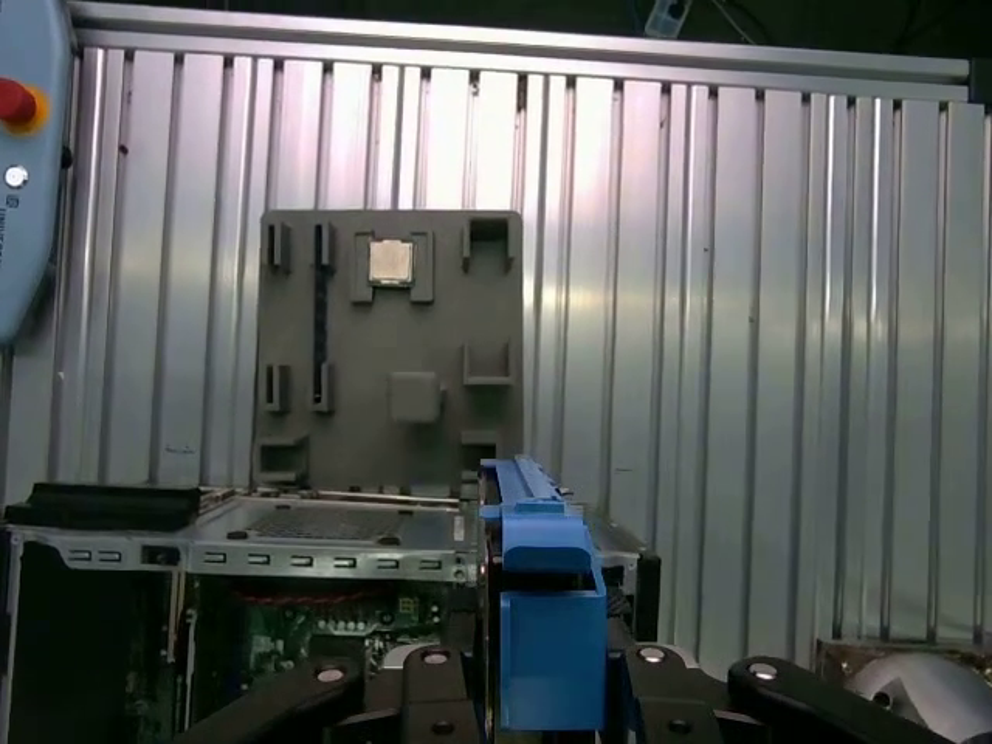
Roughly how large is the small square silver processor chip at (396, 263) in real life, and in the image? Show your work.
Real span ≈ 3.3 cm
Opposite edges: (369, 263), (413, 263)
Span in pixels = 413 - 369 = 44 px
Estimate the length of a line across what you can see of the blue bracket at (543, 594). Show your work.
Real span ≈ 2.1 cm
Opposite edges: (501, 598), (606, 589)
Span in pixels = sqrt((606 - 501)^2 + (598 - 589)^2) = 105 px
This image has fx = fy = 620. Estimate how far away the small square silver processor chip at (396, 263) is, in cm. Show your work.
Depth = focal length * real span / span in pixels = 620 * 3.3 / 44 = 46.5 cm
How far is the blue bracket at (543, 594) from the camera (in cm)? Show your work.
Depth = focal length * real span / span in pixels = 620 * 2.1 / 105 = 12.4 cm
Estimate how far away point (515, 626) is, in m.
0.119
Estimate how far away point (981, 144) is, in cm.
52.2
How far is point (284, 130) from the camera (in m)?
0.497
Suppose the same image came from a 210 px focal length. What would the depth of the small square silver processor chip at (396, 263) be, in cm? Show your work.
Depth = focal length * real span / span in pixels = 210 * 3.3 / 44 = 15.8 cm
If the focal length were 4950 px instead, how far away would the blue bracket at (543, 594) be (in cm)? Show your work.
Depth = focal length * real span / span in pixels = 4950 * 2.1 / 105 = 99.0 cm
